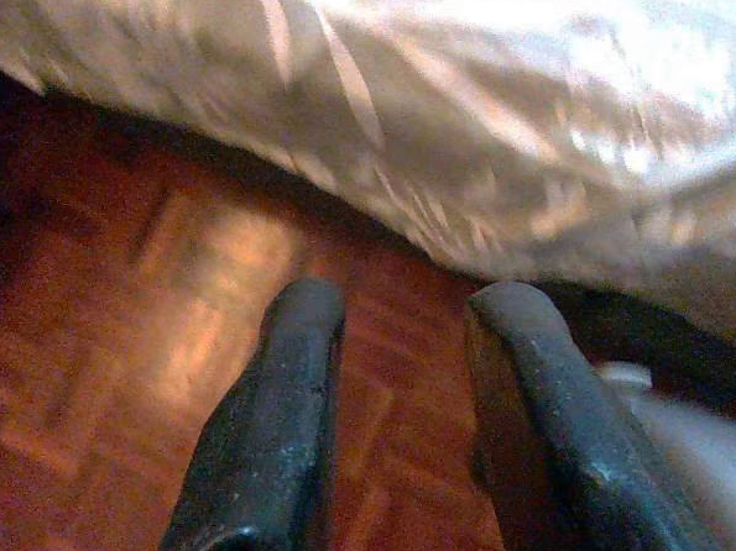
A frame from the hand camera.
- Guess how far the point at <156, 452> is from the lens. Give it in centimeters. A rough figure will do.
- about 65 centimeters
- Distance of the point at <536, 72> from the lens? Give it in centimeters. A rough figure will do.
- about 26 centimeters
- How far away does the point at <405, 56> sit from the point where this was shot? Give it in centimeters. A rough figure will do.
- about 27 centimeters
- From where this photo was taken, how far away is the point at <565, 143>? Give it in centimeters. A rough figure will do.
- about 27 centimeters
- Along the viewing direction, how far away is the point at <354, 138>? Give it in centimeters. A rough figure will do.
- about 32 centimeters
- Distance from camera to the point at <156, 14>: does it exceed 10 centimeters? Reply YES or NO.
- YES
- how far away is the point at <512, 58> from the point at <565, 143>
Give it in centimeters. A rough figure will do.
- about 5 centimeters
